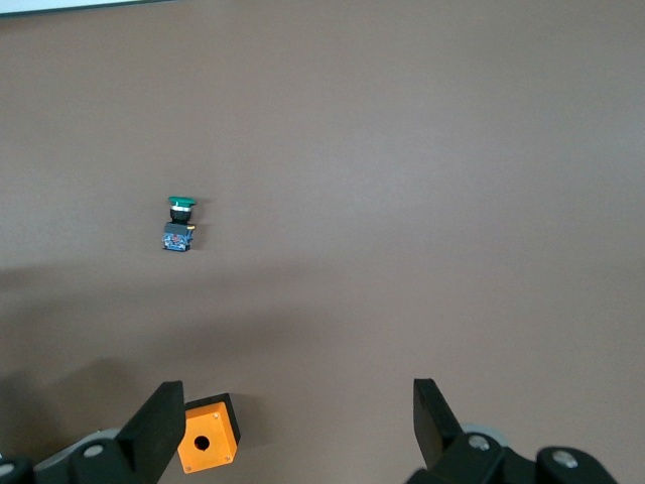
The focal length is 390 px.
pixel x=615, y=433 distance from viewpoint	631 millimetres
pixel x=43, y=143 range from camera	583 millimetres
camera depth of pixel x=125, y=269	600 millimetres
